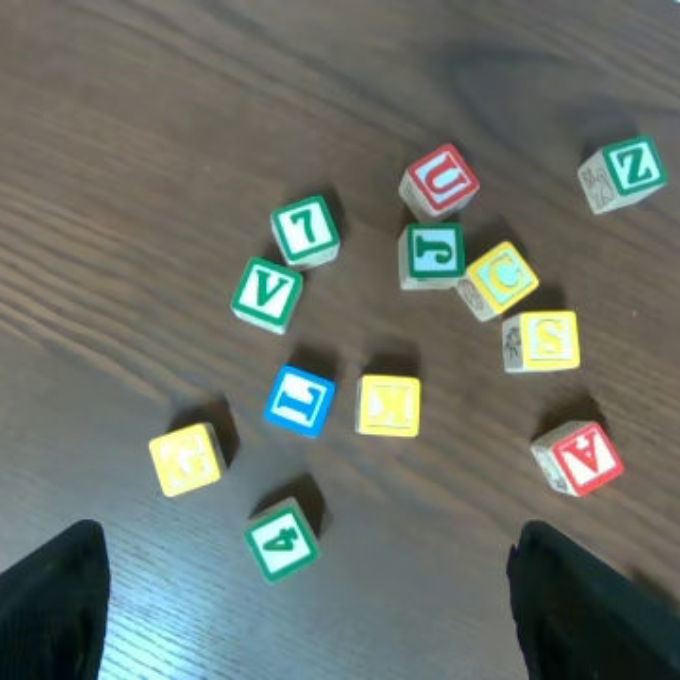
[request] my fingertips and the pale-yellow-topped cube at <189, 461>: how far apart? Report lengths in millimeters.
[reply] 225 mm
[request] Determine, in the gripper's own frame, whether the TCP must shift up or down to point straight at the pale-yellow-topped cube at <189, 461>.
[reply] down
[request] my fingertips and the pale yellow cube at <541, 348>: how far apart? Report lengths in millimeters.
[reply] 259 mm
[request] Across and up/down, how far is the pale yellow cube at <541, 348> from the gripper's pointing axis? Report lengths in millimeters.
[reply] 124 mm to the right, 73 mm down
